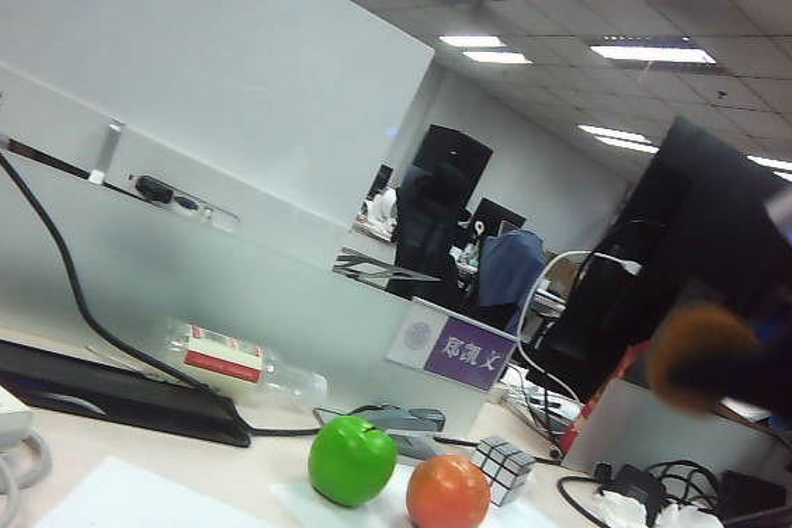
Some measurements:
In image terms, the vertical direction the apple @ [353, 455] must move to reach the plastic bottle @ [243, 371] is up.
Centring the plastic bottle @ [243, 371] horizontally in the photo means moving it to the right.
